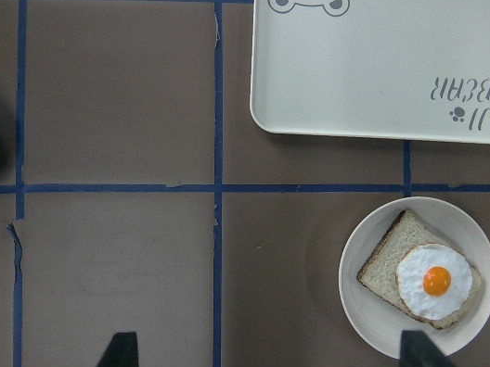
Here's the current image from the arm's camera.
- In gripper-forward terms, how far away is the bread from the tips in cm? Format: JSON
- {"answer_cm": 36.4}
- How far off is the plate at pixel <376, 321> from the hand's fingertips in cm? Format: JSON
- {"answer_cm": 41.9}
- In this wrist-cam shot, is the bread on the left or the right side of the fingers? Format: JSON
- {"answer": "right"}
